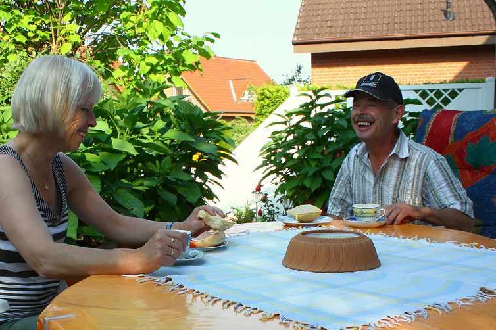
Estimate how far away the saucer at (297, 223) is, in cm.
238.7
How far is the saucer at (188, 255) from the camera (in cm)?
171.8
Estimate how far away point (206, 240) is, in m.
1.864
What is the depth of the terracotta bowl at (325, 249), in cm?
150.3
